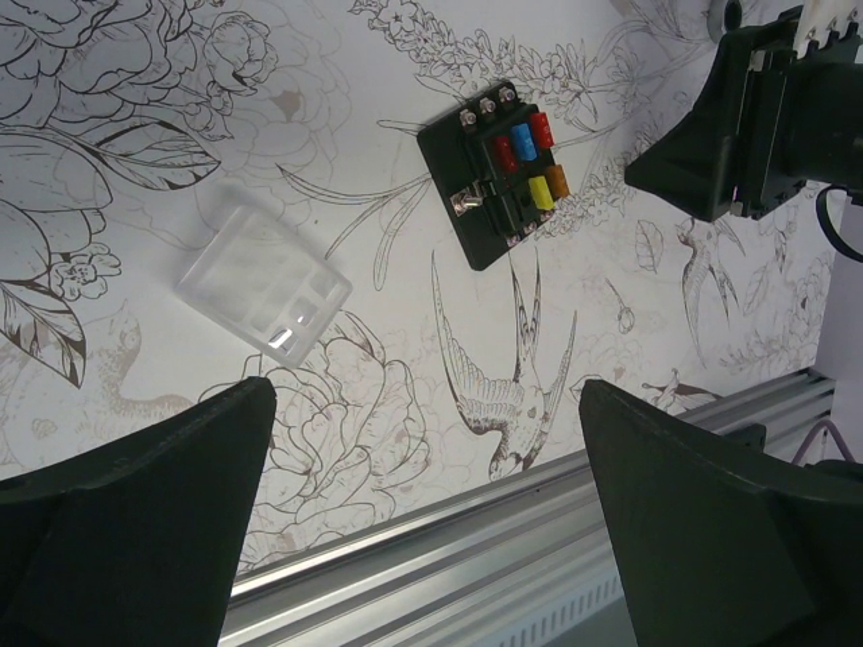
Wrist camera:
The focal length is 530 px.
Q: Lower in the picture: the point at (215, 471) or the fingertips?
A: The point at (215, 471) is lower in the picture.
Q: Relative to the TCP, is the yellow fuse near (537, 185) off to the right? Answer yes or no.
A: Yes
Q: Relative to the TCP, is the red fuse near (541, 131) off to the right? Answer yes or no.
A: Yes
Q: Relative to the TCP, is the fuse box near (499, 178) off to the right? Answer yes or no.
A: Yes
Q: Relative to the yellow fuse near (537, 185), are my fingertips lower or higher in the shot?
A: In the shot, the fingertips appear lower than the yellow fuse near (537, 185).
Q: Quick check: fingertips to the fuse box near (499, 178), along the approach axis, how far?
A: About 6.3 inches along the axis.
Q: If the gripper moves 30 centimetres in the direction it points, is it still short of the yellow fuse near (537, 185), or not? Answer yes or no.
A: No
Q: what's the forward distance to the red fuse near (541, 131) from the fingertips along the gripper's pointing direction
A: Roughly 7.1 inches ahead of the tips.
